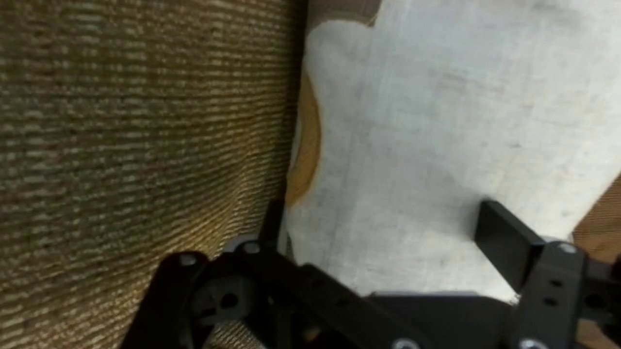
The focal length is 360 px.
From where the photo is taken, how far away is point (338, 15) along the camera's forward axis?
0.151 meters

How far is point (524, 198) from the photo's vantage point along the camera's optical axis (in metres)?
0.156

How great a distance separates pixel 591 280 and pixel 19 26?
0.180 metres

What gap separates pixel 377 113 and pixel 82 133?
106 millimetres

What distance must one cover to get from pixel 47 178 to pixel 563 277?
14.4 centimetres

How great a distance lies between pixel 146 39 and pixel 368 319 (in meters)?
0.108

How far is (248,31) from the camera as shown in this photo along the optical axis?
0.149 meters

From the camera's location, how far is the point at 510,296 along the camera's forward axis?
168mm

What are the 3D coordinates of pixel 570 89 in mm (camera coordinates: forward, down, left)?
(141, -34, -102)

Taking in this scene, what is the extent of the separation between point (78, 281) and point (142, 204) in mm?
30

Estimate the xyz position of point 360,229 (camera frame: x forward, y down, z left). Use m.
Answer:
(0.164, 0.025, -0.022)

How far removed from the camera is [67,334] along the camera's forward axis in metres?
0.111

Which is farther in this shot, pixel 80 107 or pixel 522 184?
pixel 522 184

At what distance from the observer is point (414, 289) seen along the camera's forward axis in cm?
16.8

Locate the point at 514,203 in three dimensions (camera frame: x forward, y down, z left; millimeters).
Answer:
(156, 12, -88)

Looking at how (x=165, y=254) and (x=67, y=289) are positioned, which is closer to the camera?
(x=67, y=289)

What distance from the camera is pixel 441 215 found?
0.158 metres

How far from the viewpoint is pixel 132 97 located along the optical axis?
0.382 feet

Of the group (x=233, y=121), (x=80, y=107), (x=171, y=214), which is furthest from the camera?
(x=233, y=121)

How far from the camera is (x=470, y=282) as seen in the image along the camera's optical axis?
16.6cm

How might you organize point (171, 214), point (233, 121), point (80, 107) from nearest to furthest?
point (80, 107)
point (171, 214)
point (233, 121)

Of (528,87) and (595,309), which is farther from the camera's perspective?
(528,87)

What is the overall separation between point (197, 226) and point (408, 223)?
9.3cm
